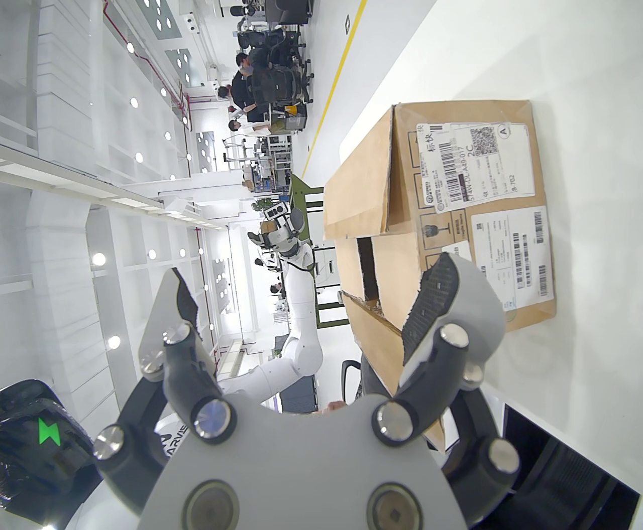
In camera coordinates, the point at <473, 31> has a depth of 11 in.
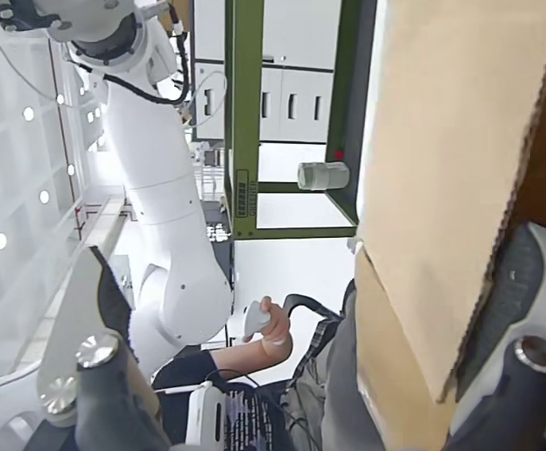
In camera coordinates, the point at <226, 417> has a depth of 31 in.
